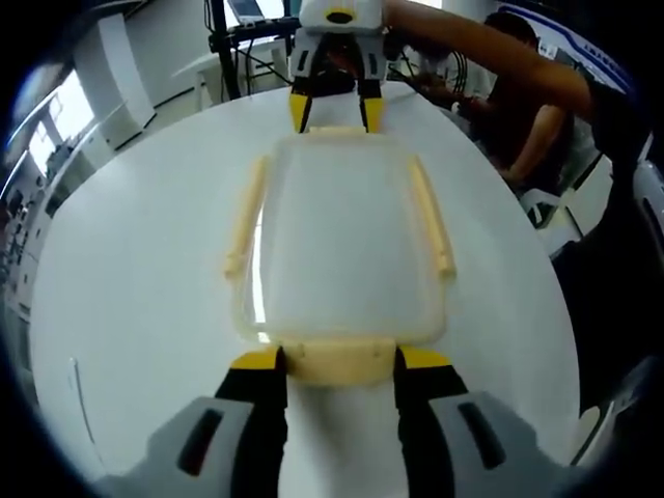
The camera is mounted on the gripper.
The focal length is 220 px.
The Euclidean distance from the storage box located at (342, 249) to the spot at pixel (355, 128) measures 16.6 centimeters.
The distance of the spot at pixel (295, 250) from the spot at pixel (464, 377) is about 15.1 centimeters.
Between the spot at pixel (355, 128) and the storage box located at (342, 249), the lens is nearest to the storage box located at (342, 249).
